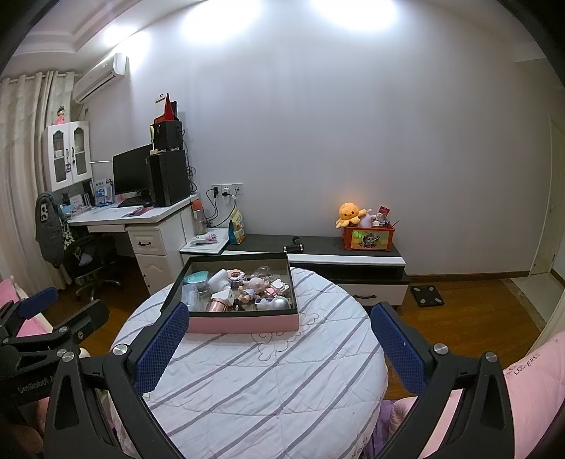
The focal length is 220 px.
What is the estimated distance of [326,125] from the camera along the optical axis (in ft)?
4.168

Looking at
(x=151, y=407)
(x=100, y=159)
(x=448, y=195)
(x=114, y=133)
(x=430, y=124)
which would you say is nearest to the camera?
(x=151, y=407)

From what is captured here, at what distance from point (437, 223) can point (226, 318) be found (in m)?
1.718

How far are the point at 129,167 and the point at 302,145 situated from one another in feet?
4.589

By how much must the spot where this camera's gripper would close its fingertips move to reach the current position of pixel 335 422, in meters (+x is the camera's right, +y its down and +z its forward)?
(0.081, 0.221, 0.095)

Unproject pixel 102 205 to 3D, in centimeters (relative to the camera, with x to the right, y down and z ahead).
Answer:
(-184.6, -38.2, 171.0)

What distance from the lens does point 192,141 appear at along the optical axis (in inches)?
56.59

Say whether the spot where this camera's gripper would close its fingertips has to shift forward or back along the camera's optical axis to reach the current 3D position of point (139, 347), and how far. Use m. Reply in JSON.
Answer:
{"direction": "back", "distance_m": 0.061}

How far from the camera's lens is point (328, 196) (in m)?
1.470

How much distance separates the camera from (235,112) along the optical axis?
4.306 feet

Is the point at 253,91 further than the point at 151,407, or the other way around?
the point at 253,91

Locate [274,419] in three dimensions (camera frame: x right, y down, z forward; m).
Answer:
(-0.005, 0.257, 0.238)

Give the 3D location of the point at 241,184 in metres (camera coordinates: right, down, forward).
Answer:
(-0.265, -0.420, 1.528)

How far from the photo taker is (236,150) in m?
1.430

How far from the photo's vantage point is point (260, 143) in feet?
4.553

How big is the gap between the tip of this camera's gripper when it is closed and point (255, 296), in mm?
375

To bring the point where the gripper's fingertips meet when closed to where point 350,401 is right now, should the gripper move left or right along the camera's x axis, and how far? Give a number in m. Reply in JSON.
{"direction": "right", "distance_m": 0.109}

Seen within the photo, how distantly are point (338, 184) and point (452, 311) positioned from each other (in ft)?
4.357

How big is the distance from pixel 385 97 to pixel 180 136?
1.461 m

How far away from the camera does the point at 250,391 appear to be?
285 millimetres

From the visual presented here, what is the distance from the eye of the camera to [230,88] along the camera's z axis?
4.056 feet

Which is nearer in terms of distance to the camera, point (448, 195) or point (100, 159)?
point (448, 195)

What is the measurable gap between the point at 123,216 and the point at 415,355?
1.639 m

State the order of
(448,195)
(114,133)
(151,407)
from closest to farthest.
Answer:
(151,407) < (448,195) < (114,133)

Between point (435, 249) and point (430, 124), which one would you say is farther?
point (435, 249)

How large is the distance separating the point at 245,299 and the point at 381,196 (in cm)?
131.5

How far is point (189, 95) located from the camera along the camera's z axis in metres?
1.280
